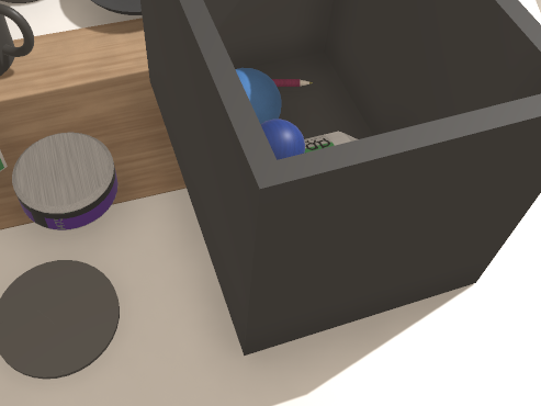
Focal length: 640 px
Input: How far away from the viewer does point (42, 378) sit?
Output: About 46.4 cm
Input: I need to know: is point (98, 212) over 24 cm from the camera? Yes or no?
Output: Yes
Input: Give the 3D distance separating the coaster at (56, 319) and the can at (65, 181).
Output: About 11.2 cm
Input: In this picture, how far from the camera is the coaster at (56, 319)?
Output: About 48.7 cm
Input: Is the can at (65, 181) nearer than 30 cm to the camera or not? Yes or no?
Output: No
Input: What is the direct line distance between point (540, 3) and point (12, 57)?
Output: About 202.4 cm
